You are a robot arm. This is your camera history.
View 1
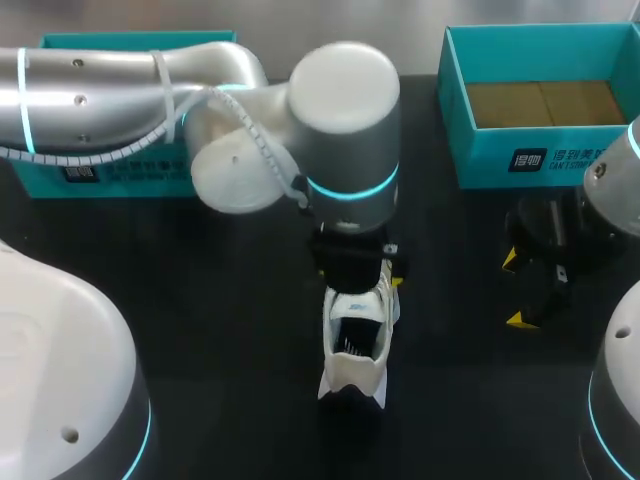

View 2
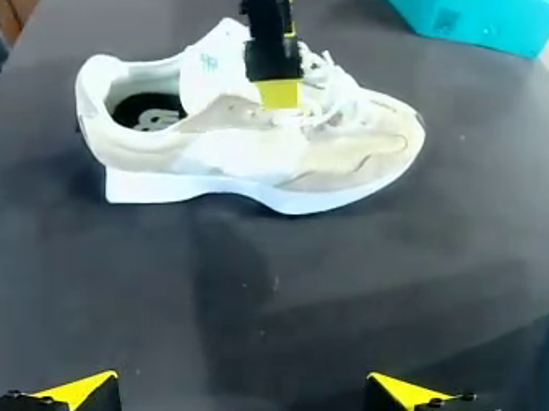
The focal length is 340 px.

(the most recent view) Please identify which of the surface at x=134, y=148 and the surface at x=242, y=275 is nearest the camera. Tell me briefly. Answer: I'd say the surface at x=134, y=148.
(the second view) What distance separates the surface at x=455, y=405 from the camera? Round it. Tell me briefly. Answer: It's roughly 7 centimetres from the lens.
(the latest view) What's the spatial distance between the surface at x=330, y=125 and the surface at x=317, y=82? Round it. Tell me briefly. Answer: Roughly 3 centimetres in a straight line.
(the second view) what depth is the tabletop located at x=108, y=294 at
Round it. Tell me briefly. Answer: Maybe 24 centimetres.
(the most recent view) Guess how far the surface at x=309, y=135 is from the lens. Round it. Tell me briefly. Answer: Approximately 24 centimetres.
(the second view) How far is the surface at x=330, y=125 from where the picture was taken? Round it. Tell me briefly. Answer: It's about 24 centimetres away.
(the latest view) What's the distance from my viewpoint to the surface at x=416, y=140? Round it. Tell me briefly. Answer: The surface at x=416, y=140 sits about 27 centimetres away.
